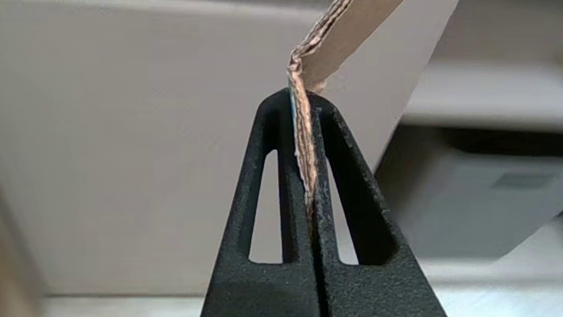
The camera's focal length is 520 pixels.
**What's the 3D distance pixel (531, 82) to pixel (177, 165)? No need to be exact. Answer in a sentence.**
In the real scene, pixel (531, 82) and pixel (177, 165) are separated by 0.39 m, point to point.

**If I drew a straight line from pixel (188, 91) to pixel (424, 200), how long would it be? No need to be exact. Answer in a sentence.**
The actual distance between pixel (188, 91) and pixel (424, 200) is close to 0.40 m.

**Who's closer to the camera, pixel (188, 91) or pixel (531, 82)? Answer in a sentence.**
Between pixel (531, 82) and pixel (188, 91), the nearer to the camera turns out to be pixel (188, 91).

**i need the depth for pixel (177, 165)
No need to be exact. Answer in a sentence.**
Along the camera's viewing axis, pixel (177, 165) is 0.53 m out.

